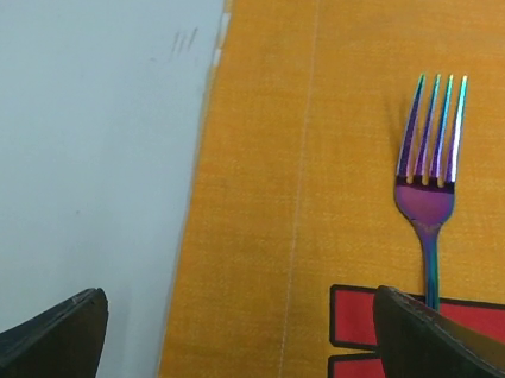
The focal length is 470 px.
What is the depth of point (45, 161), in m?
0.219
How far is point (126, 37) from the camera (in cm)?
25.2
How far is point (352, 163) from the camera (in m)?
0.215
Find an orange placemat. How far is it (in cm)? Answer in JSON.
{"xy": [332, 38], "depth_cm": 24.8}
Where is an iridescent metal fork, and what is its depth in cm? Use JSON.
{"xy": [424, 187], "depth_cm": 20.8}
